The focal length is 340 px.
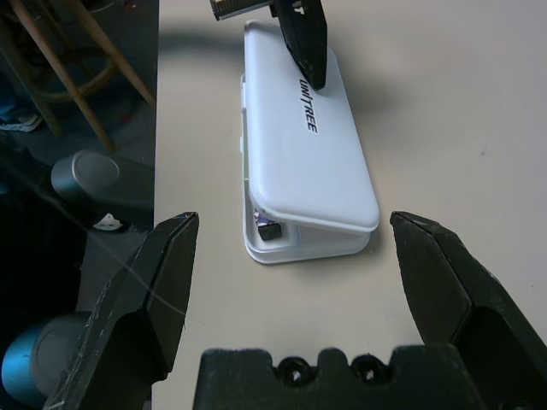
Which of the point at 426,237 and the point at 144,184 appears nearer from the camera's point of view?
the point at 426,237

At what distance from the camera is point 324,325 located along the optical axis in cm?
18.7

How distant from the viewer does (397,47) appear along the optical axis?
313mm

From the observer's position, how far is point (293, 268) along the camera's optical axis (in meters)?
0.208

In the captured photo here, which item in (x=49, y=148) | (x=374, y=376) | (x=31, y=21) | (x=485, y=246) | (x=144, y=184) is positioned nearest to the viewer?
(x=374, y=376)

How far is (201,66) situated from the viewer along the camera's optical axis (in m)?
0.346

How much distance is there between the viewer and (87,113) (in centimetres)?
122.4

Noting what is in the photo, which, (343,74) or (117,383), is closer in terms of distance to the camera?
(117,383)

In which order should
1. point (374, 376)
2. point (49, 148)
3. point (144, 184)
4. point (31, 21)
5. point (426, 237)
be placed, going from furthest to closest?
point (49, 148), point (31, 21), point (144, 184), point (426, 237), point (374, 376)

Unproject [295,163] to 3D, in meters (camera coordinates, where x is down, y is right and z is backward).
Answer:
(-0.025, 0.015, -0.201)

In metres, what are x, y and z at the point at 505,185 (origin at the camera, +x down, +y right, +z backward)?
(-0.012, 0.153, -0.216)

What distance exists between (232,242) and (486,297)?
0.553 feet

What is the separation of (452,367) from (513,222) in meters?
0.185

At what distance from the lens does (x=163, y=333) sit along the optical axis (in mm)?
92

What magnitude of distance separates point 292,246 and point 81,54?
1645 mm

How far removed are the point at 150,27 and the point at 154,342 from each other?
206.0 centimetres

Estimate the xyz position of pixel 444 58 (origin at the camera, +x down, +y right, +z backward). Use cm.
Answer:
(-13.0, 15.4, -29.5)

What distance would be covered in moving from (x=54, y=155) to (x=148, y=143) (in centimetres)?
40.4

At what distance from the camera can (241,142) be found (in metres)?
0.275

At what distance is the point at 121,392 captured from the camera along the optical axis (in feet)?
0.252

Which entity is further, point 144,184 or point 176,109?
point 144,184

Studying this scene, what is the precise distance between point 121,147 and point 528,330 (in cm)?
143.6

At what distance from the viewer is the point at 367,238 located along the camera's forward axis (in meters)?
0.209
